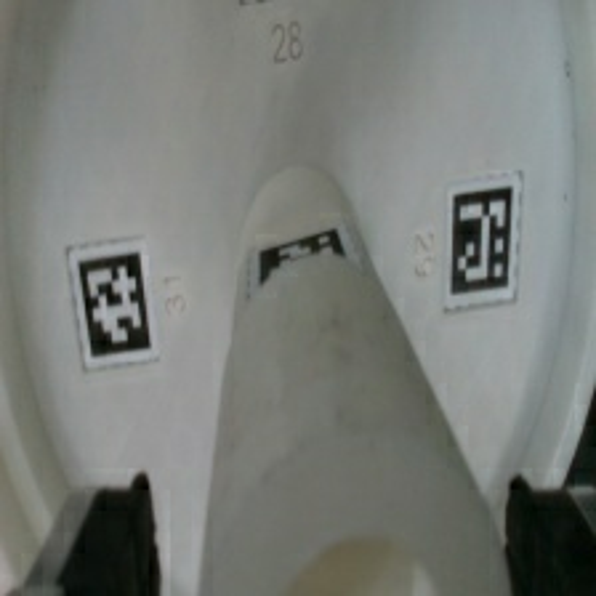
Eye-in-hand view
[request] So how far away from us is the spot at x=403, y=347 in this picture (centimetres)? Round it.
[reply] 7 centimetres.
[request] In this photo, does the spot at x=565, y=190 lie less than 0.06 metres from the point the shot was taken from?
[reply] No.
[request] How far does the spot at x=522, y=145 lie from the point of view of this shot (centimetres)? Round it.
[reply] 14 centimetres.
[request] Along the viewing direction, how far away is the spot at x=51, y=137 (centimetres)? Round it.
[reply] 13 centimetres.
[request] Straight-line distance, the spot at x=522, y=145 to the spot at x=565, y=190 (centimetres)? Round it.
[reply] 2 centimetres.
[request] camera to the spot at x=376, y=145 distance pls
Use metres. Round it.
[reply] 0.14 metres.
